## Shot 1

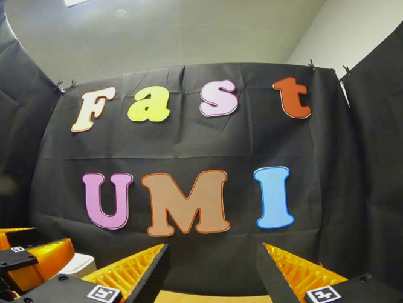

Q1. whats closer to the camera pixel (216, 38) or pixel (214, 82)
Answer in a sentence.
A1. Pixel (214, 82) sits closer.

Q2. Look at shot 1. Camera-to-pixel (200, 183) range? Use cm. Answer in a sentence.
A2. It's 77 cm away.

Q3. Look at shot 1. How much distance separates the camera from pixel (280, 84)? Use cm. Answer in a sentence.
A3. Pixel (280, 84) sits about 97 cm away.

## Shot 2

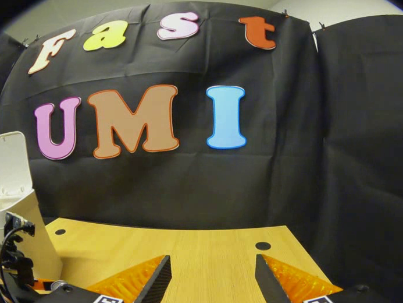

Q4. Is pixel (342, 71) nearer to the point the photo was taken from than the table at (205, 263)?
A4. no

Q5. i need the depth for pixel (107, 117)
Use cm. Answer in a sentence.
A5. It's about 68 cm away.

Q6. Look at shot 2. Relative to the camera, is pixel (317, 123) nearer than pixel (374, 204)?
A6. no

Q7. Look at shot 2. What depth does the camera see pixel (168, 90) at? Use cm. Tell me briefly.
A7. Close to 69 cm.

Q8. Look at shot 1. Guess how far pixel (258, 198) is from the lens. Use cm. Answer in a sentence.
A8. The camera is 73 cm from pixel (258, 198).

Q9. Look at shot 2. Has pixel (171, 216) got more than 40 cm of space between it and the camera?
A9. yes

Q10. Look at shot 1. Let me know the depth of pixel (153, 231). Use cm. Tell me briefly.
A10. Maybe 72 cm.

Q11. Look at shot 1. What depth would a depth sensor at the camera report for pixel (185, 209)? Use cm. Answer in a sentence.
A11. It's about 73 cm away.

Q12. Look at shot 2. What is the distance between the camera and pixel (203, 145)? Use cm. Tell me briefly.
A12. Close to 71 cm.

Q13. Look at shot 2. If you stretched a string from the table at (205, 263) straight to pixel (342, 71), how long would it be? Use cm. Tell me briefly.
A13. About 106 cm, straight-line.

